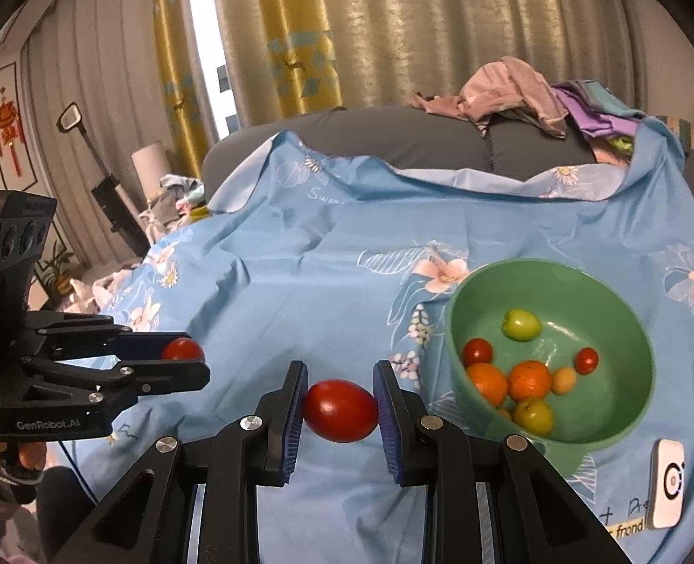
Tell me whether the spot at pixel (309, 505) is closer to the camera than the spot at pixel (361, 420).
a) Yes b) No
b
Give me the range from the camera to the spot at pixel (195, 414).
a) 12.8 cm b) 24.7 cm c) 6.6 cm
b
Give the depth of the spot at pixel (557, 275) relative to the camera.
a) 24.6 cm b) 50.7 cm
a
